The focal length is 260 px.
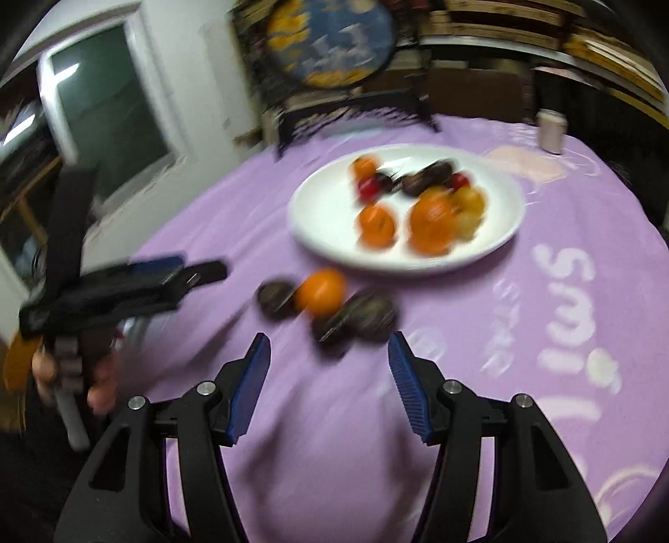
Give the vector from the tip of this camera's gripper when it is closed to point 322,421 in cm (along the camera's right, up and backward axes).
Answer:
(-0.7, -5.5, -1.0)

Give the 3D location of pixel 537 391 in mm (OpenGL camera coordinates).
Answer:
(132, -76, -111)

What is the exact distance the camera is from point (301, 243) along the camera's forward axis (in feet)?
0.905

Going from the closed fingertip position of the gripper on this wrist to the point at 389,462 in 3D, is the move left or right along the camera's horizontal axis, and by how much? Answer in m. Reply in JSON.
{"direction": "right", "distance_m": 0.031}

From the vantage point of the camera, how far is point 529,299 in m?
0.160

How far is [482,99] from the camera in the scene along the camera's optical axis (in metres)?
0.808

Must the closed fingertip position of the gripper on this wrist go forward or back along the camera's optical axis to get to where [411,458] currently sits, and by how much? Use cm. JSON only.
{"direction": "back", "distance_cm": 1.8}

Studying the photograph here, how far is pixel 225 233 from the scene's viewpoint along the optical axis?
331 millimetres

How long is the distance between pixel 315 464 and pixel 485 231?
0.237 metres

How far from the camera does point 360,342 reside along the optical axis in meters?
0.175

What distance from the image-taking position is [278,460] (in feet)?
0.403

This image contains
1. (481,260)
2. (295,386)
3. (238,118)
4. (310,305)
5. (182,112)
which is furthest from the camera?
(238,118)

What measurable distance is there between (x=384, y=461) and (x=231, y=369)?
9.9cm

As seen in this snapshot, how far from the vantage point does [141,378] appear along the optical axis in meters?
0.180

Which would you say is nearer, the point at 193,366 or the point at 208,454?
the point at 208,454

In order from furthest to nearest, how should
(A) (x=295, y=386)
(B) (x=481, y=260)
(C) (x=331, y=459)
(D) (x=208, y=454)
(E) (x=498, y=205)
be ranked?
(E) (x=498, y=205) > (B) (x=481, y=260) > (A) (x=295, y=386) > (C) (x=331, y=459) > (D) (x=208, y=454)

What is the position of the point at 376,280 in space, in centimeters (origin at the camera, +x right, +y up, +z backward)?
(3.8, -0.7, -21.3)

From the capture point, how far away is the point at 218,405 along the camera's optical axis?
7.1 centimetres

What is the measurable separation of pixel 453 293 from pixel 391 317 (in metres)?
0.061

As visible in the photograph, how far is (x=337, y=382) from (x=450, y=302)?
0.339 feet

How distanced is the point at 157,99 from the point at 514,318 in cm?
158.0

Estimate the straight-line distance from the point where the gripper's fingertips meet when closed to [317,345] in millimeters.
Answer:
36

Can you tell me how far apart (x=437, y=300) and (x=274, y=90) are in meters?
0.608

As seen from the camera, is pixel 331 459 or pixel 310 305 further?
pixel 310 305

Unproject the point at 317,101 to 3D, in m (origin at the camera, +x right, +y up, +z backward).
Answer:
(-0.076, 0.935, -1.177)

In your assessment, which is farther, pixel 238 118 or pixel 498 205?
pixel 238 118

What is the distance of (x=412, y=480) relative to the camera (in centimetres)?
10.0
